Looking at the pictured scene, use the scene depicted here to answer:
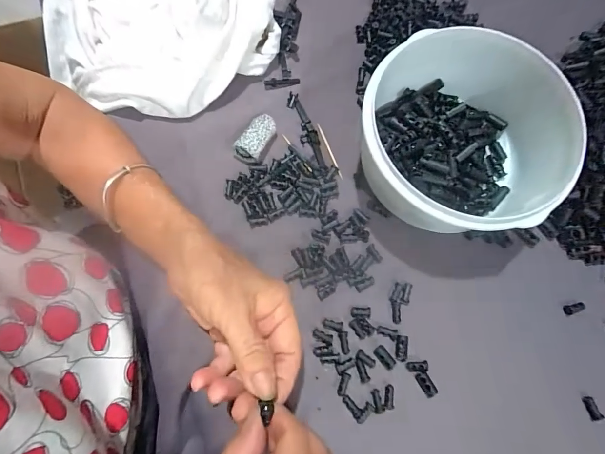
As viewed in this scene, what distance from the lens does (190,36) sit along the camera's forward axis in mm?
303

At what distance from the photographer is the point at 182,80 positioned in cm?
29.7

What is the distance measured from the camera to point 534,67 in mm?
266

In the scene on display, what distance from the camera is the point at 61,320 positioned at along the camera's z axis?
0.782ft

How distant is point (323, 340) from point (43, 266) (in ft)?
0.705

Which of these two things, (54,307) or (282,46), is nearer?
(54,307)

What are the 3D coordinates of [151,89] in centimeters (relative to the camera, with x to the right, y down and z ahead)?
(-13.5, -12.3, 29.9)

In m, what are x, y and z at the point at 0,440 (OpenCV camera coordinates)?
(-0.159, 0.112, 0.176)

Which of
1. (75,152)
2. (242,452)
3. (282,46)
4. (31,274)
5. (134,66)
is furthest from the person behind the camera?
(282,46)

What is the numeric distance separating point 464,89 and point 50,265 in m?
0.374

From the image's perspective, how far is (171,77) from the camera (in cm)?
29.8

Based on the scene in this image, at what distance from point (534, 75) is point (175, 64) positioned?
0.996 ft

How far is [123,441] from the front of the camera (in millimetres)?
273

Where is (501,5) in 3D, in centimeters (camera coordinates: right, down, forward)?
(22.0, -24.5, 36.9)

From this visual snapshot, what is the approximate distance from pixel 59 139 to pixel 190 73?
0.118 m

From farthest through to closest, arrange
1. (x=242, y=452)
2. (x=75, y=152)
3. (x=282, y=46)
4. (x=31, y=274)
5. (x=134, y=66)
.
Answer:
(x=282, y=46)
(x=134, y=66)
(x=75, y=152)
(x=31, y=274)
(x=242, y=452)

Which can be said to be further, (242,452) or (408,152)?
(408,152)

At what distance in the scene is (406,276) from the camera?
299 millimetres

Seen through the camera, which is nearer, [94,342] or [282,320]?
[282,320]

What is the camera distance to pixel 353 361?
274 mm

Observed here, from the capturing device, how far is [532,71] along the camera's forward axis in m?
0.270

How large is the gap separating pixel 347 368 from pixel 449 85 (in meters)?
0.270

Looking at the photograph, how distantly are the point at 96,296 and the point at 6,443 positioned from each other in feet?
0.370
